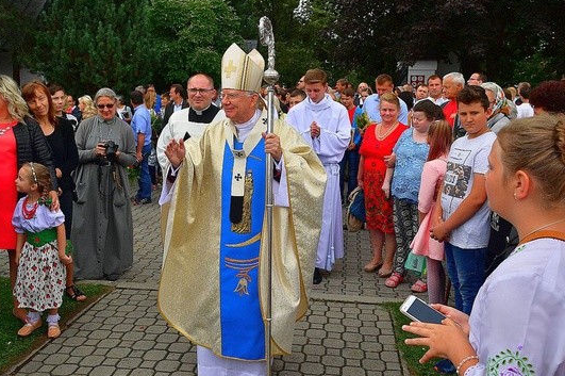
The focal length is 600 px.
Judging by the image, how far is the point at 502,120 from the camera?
5500 millimetres

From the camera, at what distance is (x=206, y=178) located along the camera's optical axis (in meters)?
4.14

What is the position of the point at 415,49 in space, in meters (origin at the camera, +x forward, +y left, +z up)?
(19.87, -4.40, 4.59)

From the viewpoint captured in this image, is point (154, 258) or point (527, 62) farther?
point (527, 62)

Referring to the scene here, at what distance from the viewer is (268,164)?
359 cm

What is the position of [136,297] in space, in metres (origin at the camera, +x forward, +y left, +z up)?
(5.86, 1.44, -1.08)

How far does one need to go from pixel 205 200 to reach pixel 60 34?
54.6ft

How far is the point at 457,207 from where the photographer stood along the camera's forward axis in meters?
4.35

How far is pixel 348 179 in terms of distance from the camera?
1034cm

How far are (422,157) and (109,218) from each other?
11.0 ft

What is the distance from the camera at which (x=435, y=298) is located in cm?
505

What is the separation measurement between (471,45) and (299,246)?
16.7m

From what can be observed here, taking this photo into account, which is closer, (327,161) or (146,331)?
(146,331)

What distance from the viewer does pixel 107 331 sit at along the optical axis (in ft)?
16.4

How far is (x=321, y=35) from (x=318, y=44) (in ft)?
28.0

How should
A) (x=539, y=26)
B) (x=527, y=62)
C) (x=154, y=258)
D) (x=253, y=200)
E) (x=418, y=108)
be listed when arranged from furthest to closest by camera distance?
(x=527, y=62) → (x=539, y=26) → (x=154, y=258) → (x=418, y=108) → (x=253, y=200)

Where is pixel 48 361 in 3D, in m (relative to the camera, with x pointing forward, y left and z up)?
(4.42, 1.75, -1.29)

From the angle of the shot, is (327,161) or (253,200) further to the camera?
(327,161)

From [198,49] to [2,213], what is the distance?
19873 millimetres

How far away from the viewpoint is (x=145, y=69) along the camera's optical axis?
19.7 meters

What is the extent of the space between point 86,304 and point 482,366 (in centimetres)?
458

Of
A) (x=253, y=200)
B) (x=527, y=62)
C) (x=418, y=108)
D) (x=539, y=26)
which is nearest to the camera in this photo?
(x=253, y=200)

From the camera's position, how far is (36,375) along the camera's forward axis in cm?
419
